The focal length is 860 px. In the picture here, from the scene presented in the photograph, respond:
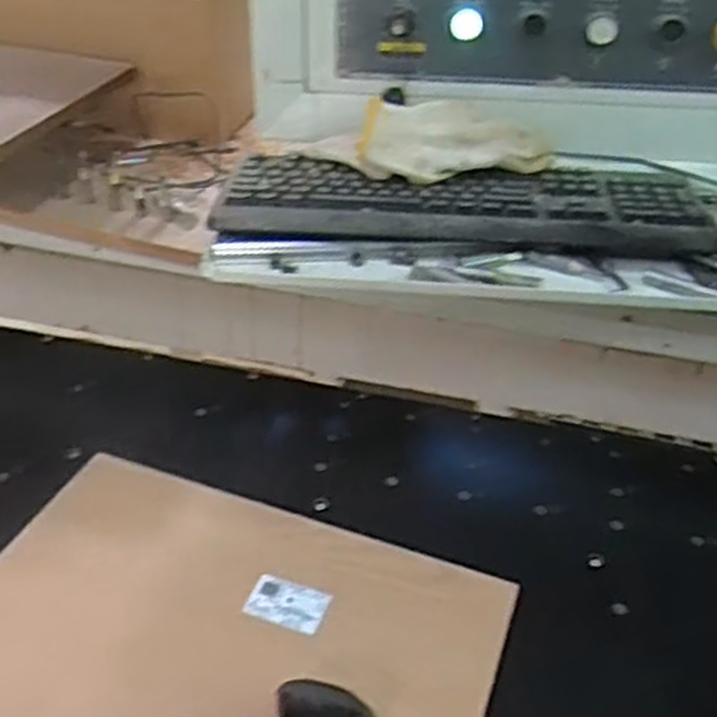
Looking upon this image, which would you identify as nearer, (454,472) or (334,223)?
(334,223)

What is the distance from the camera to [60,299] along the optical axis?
1360 mm

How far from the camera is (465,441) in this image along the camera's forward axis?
0.89m

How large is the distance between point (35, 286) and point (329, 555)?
824mm

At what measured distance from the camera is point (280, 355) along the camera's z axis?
130.6 centimetres

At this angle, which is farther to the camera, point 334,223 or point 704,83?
point 704,83

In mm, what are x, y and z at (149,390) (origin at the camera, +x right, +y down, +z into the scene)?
(-228, 34, 944)

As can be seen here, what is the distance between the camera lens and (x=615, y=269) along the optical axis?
2.452ft

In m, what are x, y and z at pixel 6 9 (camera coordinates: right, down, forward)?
(-0.445, -0.441, 1.075)

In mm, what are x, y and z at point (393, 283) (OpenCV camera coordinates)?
(29, -63, 719)

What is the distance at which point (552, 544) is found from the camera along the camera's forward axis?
0.79 meters

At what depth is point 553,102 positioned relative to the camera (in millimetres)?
870

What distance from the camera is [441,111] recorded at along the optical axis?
2.686ft

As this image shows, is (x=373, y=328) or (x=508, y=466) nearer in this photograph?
(x=508, y=466)

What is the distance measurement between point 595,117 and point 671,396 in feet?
1.66

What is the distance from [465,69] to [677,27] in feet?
0.67

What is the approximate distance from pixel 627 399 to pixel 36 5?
952 millimetres

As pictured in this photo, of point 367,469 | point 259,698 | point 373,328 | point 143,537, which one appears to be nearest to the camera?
point 259,698

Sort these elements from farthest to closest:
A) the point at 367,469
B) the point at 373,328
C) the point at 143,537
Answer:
the point at 373,328 → the point at 367,469 → the point at 143,537

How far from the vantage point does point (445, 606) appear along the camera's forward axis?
27.25 inches

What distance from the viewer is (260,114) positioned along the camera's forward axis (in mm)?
906

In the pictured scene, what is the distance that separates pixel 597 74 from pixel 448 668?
22.73 inches

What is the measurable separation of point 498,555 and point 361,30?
1.704 feet
